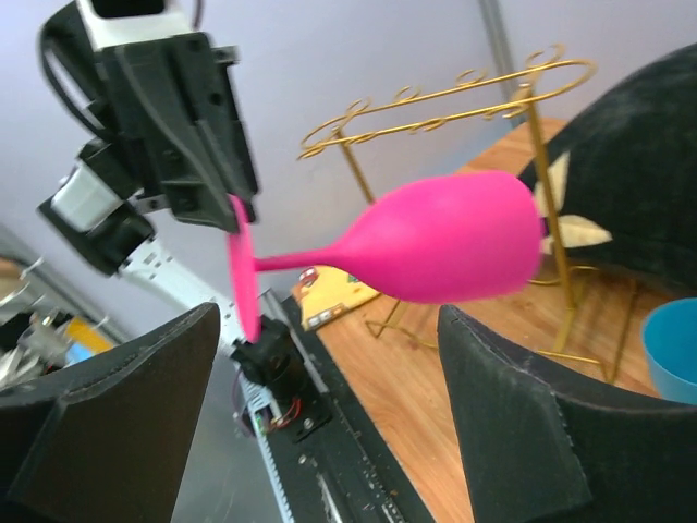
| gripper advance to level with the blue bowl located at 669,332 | 0.097 m |
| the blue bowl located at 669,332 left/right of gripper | Right |
